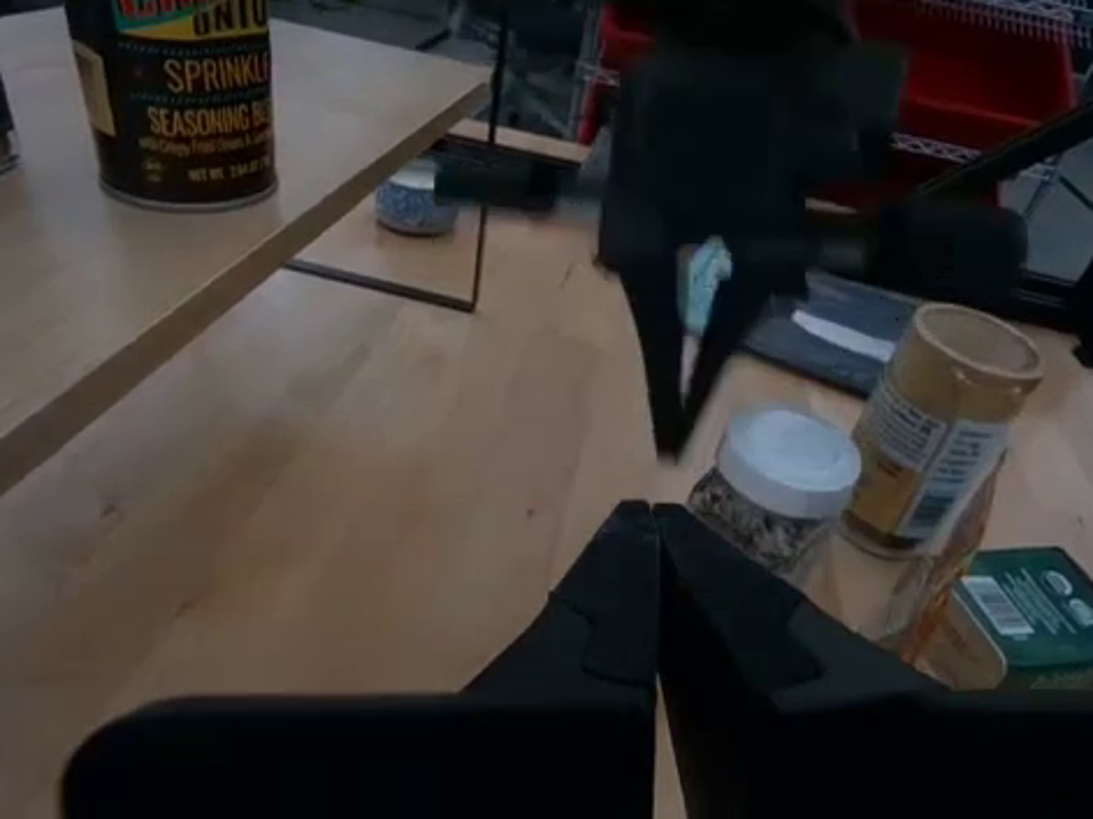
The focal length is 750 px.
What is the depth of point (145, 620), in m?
0.27
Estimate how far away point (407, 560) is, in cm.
31.1
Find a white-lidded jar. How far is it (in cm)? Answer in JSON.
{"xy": [771, 497], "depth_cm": 23.2}
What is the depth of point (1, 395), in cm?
14.1
